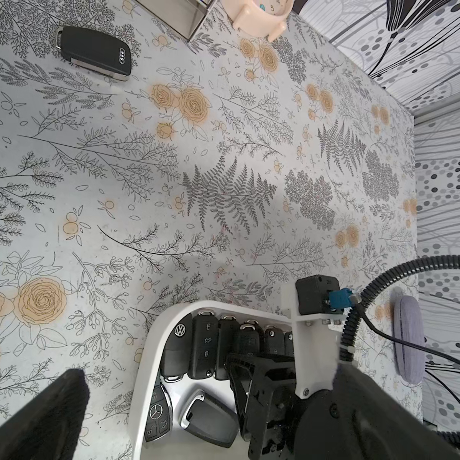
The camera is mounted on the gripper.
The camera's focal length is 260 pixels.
the loose fob lateral side relative to the gripper = left
remaining stroke from the jaw tips to the loose fob (inches) = 9.5
wrist-cam vertical offset from the gripper's centerline to the loose fob (inches; positive means up) = +4.8
